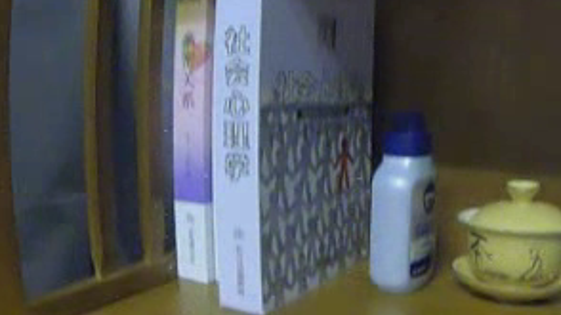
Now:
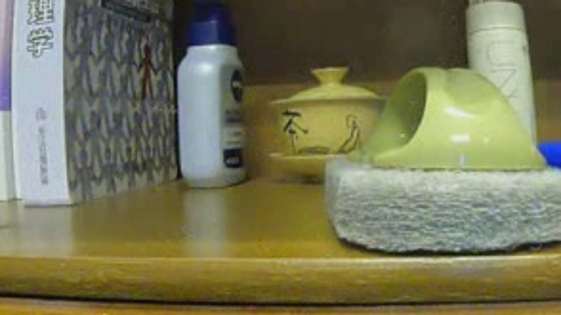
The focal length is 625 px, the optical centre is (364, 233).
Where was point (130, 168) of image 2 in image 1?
[323, 263]
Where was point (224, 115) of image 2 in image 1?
[414, 229]
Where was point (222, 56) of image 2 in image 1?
[416, 170]
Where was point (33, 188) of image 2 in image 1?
[230, 297]
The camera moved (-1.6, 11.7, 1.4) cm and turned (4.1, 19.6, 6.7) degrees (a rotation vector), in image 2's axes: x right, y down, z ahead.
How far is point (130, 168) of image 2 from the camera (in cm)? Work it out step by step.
In image 1: (323, 263)
Lens distortion: too large to triangulate
Depth by eye ≈ 39.3 cm
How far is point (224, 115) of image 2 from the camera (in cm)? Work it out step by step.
In image 1: (414, 229)
Lens distortion: too large to triangulate
Depth by eye ≈ 38.7 cm
